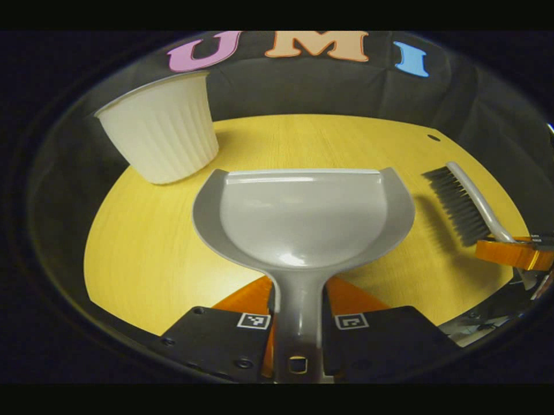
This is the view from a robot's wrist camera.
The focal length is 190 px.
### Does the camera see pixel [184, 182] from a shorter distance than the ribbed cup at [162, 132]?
Nope.

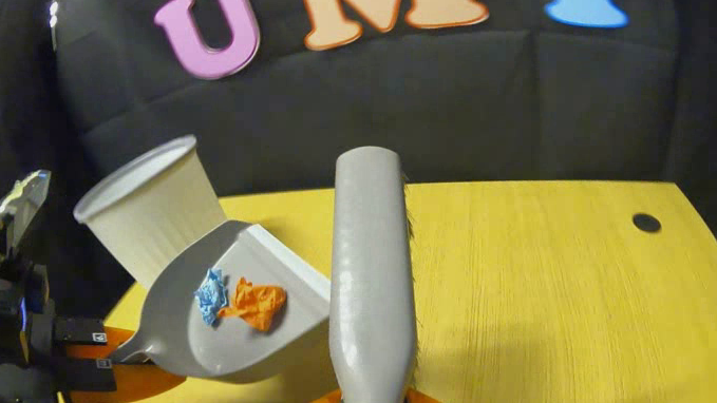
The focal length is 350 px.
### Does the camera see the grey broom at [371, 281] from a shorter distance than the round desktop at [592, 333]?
Yep.

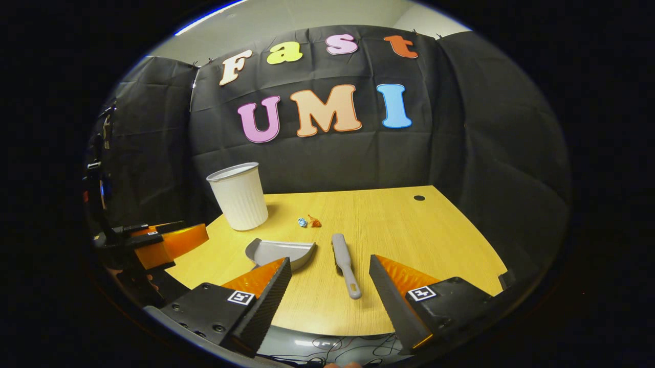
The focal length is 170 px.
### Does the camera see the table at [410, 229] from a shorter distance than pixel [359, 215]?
Yep.

